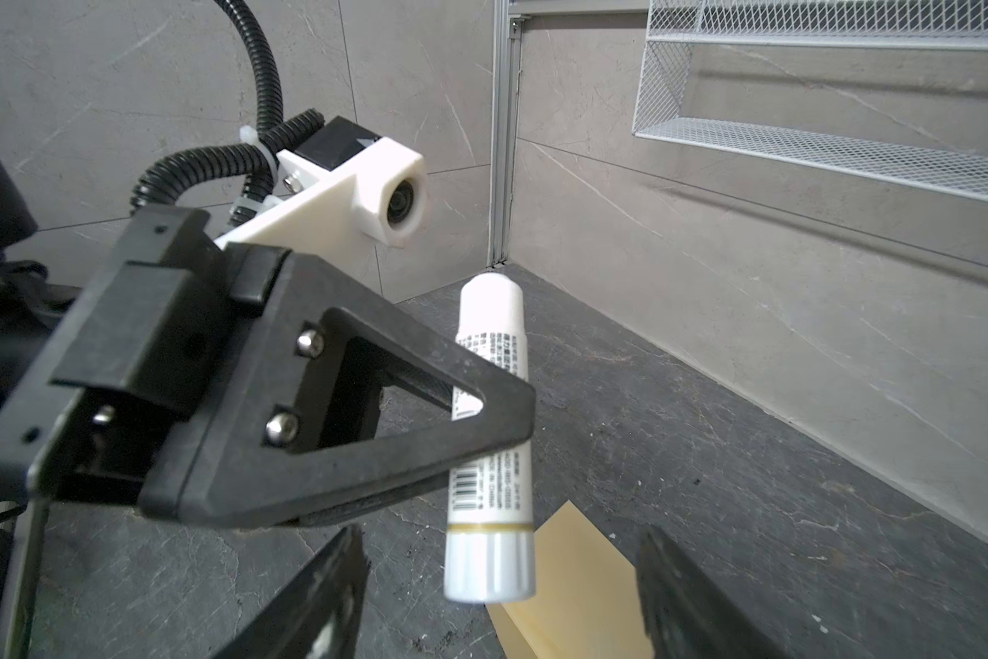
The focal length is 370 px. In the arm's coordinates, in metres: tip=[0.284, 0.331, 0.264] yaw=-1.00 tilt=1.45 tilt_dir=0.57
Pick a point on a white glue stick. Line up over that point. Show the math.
White glue stick: at (488, 509)
Spot straight below the gripper: (499, 544)
Offset right in the image ≈ -0.003 m
Offset up in the image ≈ 0.007 m
Image right, in the arm's axes = (cos(yaw), sin(yaw)) = (cos(-1.00), sin(-1.00)) = (0.540, -0.841)
Image up, in the arm's axes = (-sin(yaw), cos(yaw)) = (0.841, 0.540)
Move = offset right × image right + offset up × image up = -0.003 × (0.540, -0.841) + 0.007 × (0.841, 0.540) = (0.004, 0.006) m
Goal = tip + move = (0.284, 0.331) + (0.004, 0.006) = (0.288, 0.337) m
Length of the move = √(0.004² + 0.006²) = 0.007 m
Already lined up (within 0.02 m)? 0.007 < 0.02, so yes
